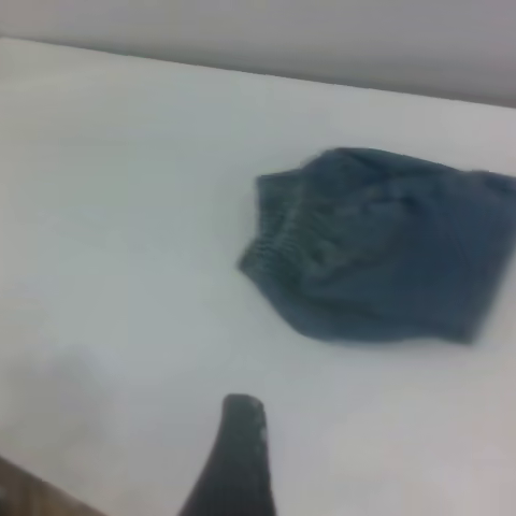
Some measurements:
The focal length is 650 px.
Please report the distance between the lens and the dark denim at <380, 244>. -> Around 653 mm
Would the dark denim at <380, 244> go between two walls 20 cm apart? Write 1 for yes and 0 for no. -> 0
